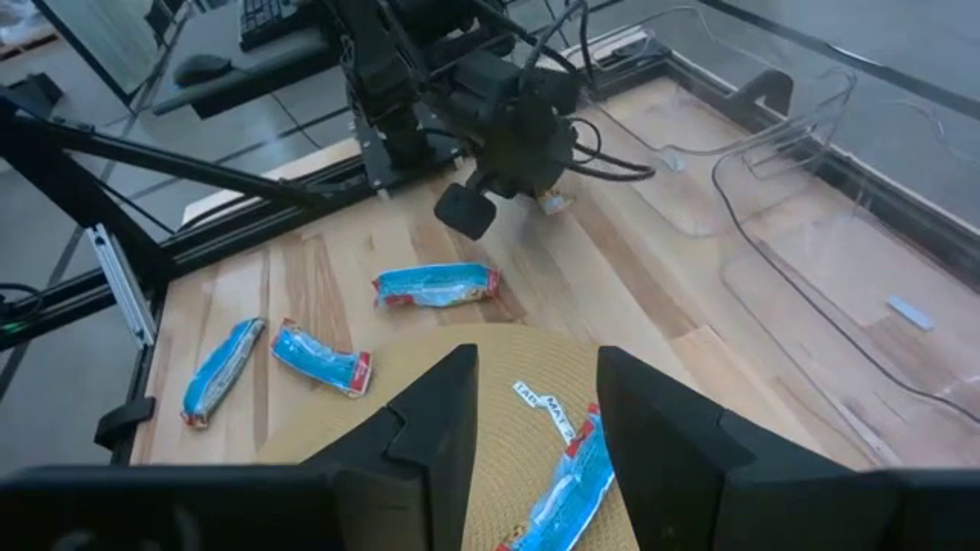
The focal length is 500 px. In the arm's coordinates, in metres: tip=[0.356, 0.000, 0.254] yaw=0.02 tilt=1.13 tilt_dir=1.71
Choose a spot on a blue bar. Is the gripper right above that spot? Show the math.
Blue bar: at (561, 490)
Spot straight below the gripper: below the picture
Gap right in the picture ≈ -0.023 m
Gap up in the picture ≈ 0.063 m
Picture right, in the arm's axes = (cos(yaw), sin(yaw)) = (cos(0.02), sin(0.02)) = (1.000, 0.020)
Picture up, in the arm's axes = (-sin(yaw), cos(yaw)) = (-0.020, 1.000)
Move = gap right × picture right + gap up × picture up = -0.023 × (1.000, 0.020) + 0.063 × (-0.020, 1.000) = (-0.024, 0.063) m
Goal = tip + move = (0.356, 0.000) + (-0.024, 0.063) = (0.332, 0.063) m
Length of the move = √((-0.024)² + 0.063²) = 0.067 m
Lined up (within 0.02 m)? 0.067 ≥ 0.02, so no
